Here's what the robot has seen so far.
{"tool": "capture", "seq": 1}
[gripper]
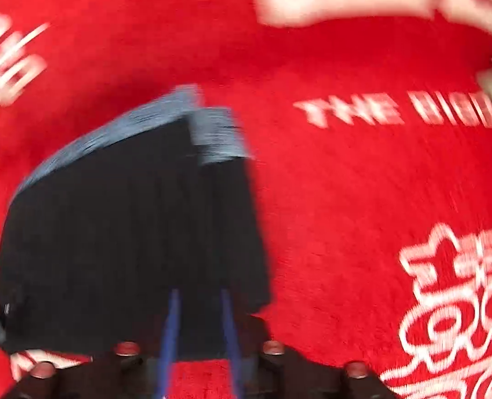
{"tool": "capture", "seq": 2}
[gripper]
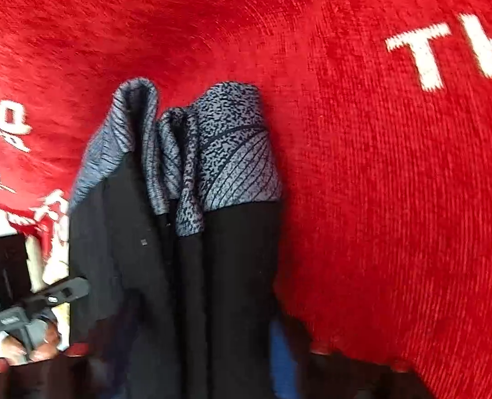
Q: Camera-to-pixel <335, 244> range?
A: 11.3 cm
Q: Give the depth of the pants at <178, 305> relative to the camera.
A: 11.3 cm
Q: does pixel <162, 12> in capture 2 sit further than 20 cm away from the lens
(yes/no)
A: no
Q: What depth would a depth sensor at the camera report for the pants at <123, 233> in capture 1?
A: 19.8 cm
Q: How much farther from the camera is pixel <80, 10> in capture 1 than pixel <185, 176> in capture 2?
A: 3.6 cm
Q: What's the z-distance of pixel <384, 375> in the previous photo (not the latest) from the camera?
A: 15.5 cm
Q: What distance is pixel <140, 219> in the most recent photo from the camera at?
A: 10.9 cm
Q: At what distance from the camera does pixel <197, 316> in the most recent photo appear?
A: 11.1 cm
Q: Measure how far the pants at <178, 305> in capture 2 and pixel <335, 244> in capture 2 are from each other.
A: 7.2 cm
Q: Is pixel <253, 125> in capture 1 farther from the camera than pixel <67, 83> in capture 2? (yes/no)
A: yes
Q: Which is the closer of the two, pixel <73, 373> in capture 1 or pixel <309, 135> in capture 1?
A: pixel <73, 373> in capture 1
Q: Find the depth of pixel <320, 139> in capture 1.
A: 22.5 cm
